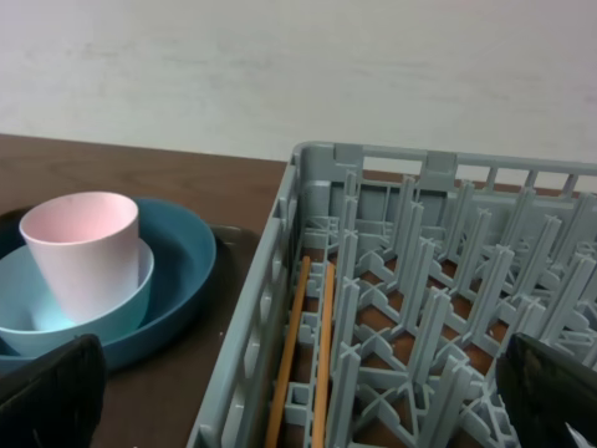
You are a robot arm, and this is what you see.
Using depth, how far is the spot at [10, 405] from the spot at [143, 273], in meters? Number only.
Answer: 0.256
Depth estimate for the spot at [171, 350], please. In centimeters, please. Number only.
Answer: 29.9
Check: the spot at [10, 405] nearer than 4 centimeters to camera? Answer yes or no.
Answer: no
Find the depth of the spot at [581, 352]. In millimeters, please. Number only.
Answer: 300
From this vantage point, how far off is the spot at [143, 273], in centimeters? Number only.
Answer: 31.1
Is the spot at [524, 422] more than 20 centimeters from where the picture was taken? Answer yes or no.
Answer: no
